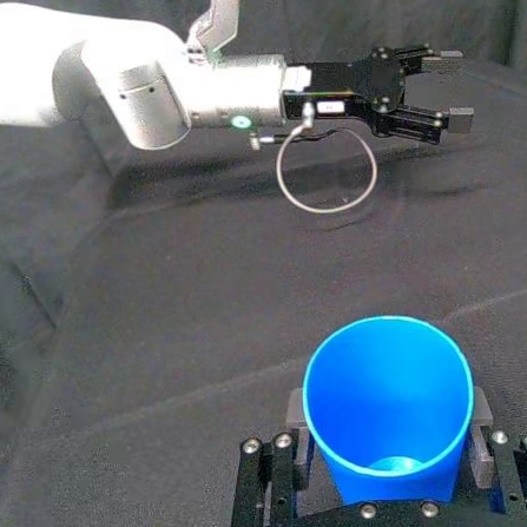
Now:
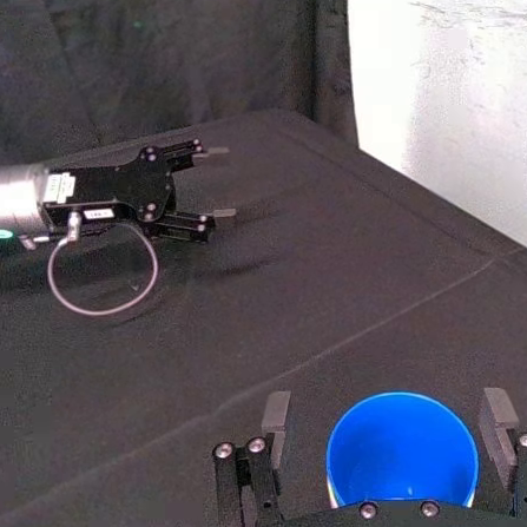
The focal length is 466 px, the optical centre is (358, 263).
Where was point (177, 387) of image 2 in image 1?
[400, 289]
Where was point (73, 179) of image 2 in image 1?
[309, 72]
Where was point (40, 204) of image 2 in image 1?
[280, 92]
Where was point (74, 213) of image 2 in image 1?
[309, 104]
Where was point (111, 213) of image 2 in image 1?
[342, 108]
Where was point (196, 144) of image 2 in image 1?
[426, 47]
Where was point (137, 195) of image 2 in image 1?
[371, 88]
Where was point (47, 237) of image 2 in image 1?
[272, 138]
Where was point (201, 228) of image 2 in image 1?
[436, 123]
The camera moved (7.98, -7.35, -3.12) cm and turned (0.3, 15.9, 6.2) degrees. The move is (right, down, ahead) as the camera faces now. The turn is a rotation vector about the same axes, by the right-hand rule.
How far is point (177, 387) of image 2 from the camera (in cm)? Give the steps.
Match in image 1: (400, 289)
Lens distortion: small
Corrected for the turn = (400, 289) rotated by (-0.3, -15.9, -6.2) degrees = (273, 294)
Shift in x = 273 − 177 = 96 px
Pixels from centre = 273 − 358 = -85 px
Depth = (focal length × move right − pixels from centre × move ahead) / shift = (466 × 7.98 − (-85) × (-3.12)) / 96 = (3718.68 − 265.2) / 96 = 3453.48 / 96 = 36.0 cm
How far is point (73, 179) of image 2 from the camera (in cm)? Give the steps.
Match in image 1: (309, 72)
Lens distortion: small
Corrected for the turn = (309, 72) rotated by (-0.3, -15.9, -6.2) degrees = (148, 74)
Shift in y = 74 − 179 = -105 px
Pixels from centre = 74 − 263 = -189 px
Depth = (focal length × move down − pixels from centre × move ahead) / shift = (466 × (-7.35) − (-189) × (-3.12)) / (-105) = (-3425.1 − 589.68) / (-105) = -4014.78 / (-105) = 38.2 cm
